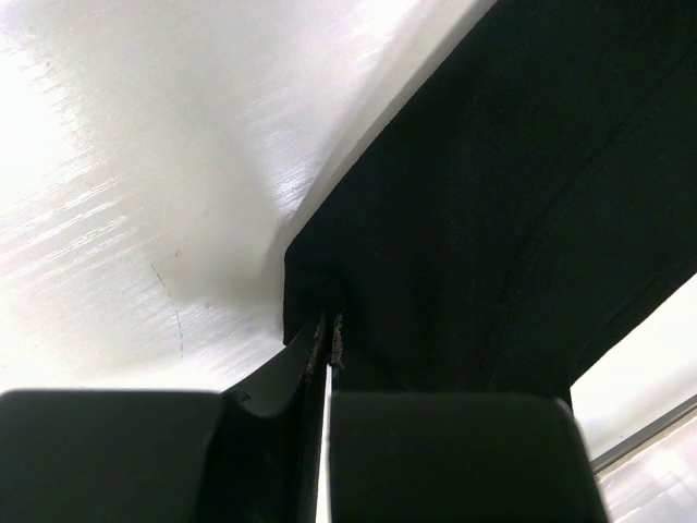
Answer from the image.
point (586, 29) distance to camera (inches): 5.1
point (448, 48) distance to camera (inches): 4.8
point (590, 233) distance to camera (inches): 7.0
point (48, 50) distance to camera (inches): 3.6
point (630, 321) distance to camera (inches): 8.9
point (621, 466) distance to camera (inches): 13.4
